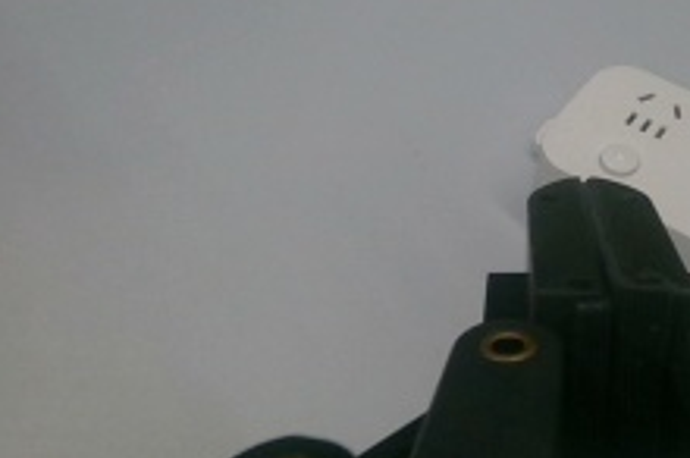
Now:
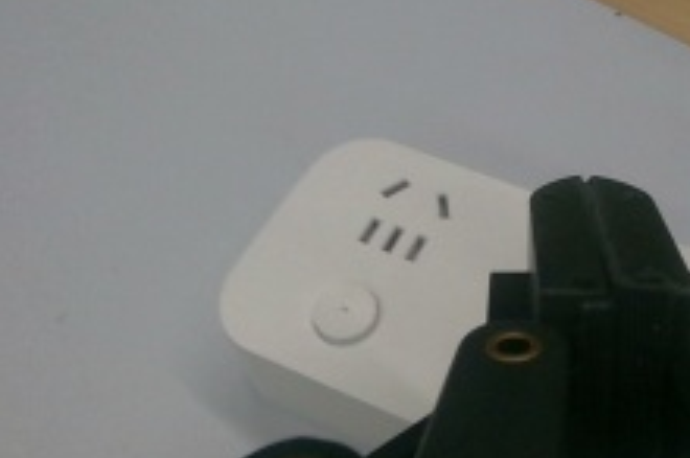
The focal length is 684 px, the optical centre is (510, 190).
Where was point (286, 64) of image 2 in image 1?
[548, 22]
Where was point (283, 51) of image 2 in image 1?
[546, 13]
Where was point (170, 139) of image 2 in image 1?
[474, 59]
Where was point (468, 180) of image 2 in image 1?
out of view
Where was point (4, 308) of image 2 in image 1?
[381, 143]
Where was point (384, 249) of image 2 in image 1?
[640, 130]
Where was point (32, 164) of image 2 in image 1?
[388, 63]
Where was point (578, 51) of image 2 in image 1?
out of view
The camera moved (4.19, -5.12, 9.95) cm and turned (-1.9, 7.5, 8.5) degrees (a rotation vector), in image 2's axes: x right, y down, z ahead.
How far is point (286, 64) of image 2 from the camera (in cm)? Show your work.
In image 1: (548, 22)
Lens distortion: small
Without the rotation = (548, 22) rotated by (1.9, -7.5, -8.5) degrees = (431, 0)
Parallax in x = 431 - 286 = 145 px
Pixels from centre = 431 - 510 = -79 px
Depth = (focal length * move right - pixels from centre * move ahead) / parallax = (684 * 4.19 - (-79) * 9.95) / 145 = (2865.96 - (-786.05)) / 145 = 3652.01 / 145 = 25.2 cm
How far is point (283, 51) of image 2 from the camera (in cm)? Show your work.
In image 1: (546, 13)
Lens distortion: small
Without the rotation = (546, 13) rotated by (1.9, -7.5, -8.5) degrees = (428, -9)
Parallax in x = 428 - 283 = 145 px
Pixels from centre = 428 - 510 = -82 px
Depth = (focal length * move right - pixels from centre * move ahead) / parallax = (684 * 4.19 - (-82) * 9.95) / 145 = (2865.96 - (-815.9)) / 145 = 3681.86 / 145 = 25.4 cm
